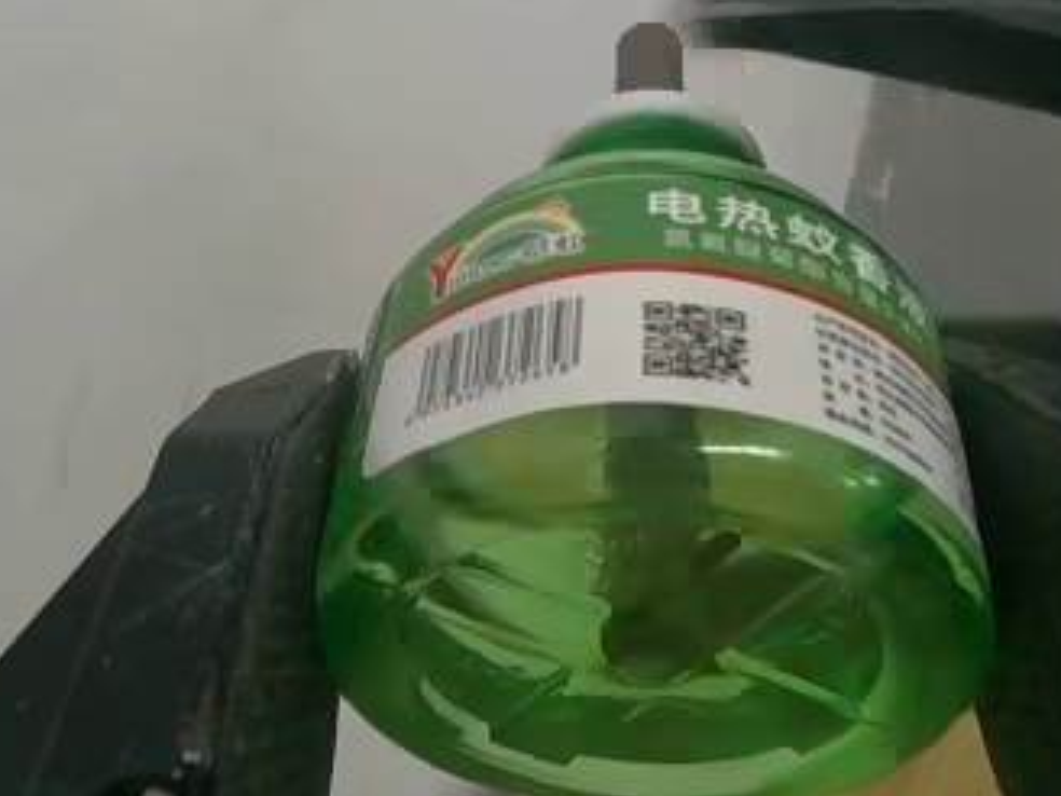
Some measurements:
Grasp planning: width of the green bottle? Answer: About 4.8 cm.
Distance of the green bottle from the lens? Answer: About 7.0 cm.
